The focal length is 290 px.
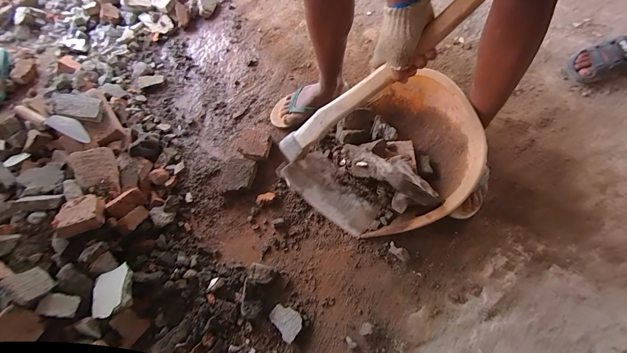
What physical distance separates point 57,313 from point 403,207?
31.69 inches

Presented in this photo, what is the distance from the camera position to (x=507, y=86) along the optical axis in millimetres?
651

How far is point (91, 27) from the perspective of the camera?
1.143 metres

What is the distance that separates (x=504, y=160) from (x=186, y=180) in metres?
0.964

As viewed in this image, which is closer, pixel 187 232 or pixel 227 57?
pixel 187 232

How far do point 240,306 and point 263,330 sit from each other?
0.080 meters

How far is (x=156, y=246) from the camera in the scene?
2.503 feet

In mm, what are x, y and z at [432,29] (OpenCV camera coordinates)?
(185, -227, 447)

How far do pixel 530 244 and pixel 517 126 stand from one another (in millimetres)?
373

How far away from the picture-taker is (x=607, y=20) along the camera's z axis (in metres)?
1.084

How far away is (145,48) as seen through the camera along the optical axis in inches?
43.62

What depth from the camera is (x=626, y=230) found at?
0.772m

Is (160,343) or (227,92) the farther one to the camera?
(227,92)

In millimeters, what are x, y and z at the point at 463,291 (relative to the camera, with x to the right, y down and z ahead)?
(375, 286, 719)

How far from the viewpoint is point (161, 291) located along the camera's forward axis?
0.724 metres

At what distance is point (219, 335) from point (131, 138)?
0.656m

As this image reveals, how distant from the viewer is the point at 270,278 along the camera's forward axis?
2.410 ft

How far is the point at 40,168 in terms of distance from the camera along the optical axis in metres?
0.769

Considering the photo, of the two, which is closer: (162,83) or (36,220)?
(36,220)

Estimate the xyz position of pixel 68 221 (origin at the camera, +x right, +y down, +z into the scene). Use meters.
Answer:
(-0.566, 0.105, 0.667)

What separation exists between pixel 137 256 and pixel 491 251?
91.5 cm
